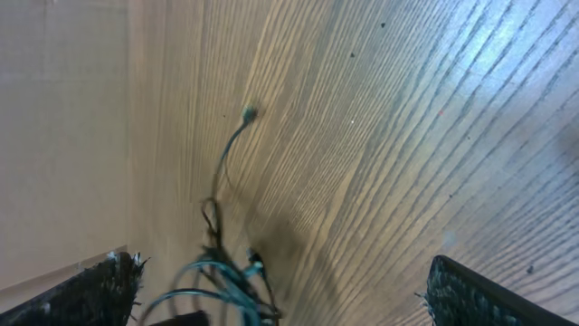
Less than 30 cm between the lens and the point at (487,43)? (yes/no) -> yes
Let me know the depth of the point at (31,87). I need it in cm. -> 53.9 cm
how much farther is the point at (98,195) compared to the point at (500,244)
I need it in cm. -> 61.3 cm
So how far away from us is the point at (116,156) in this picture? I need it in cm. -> 75.8 cm
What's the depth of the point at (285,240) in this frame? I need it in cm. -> 36.7 cm
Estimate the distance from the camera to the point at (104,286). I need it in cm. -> 7.5 cm
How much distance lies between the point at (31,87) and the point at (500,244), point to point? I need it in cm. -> 73.3 cm
